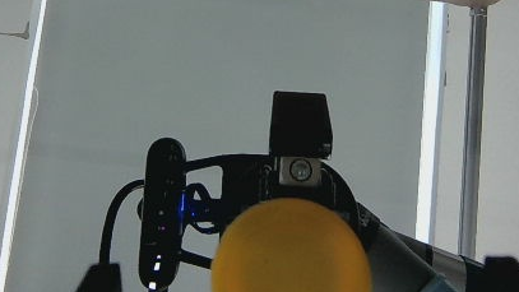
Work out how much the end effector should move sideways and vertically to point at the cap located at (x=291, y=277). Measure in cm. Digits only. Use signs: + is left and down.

0.0, 1.6

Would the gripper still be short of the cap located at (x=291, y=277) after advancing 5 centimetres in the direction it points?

No.

